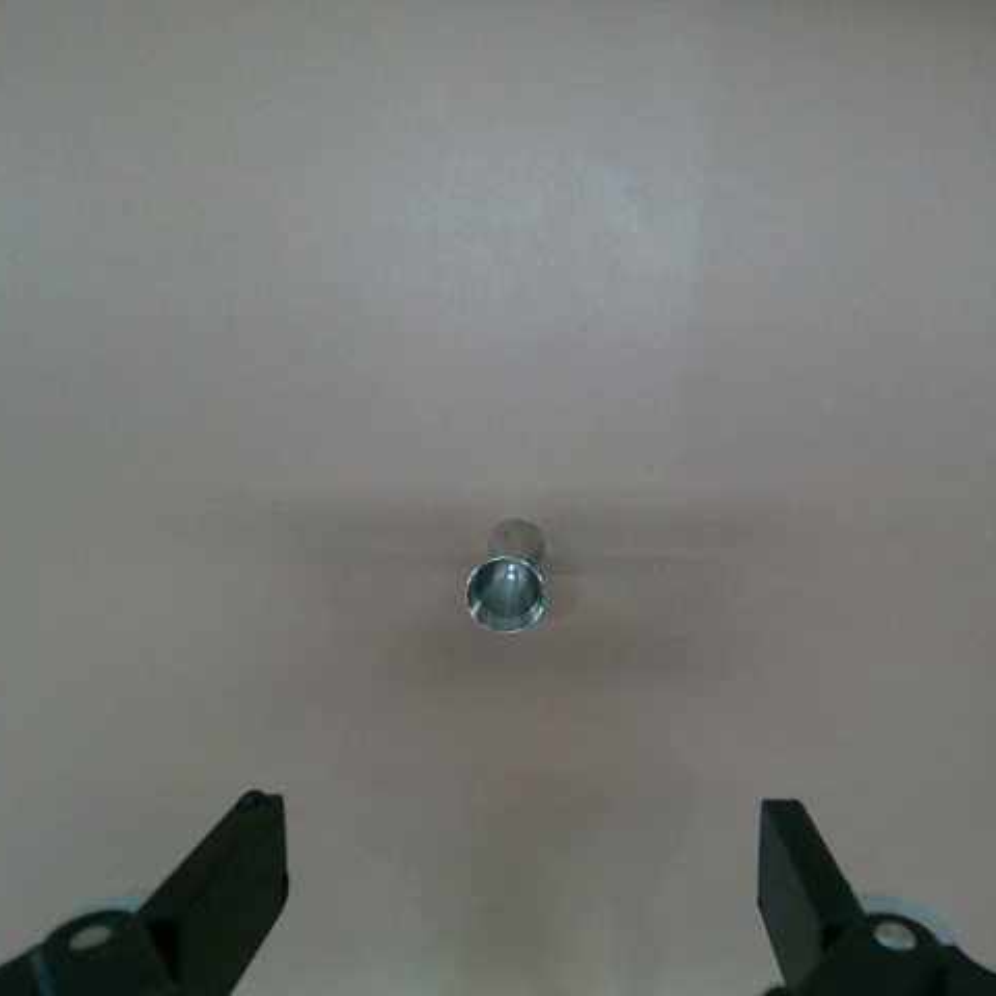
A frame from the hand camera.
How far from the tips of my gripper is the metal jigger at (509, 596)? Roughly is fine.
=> Distance is 34 centimetres.
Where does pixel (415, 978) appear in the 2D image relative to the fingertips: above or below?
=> In the 2D image, pixel (415, 978) is below the fingertips.
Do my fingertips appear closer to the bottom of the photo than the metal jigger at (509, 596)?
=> Yes.
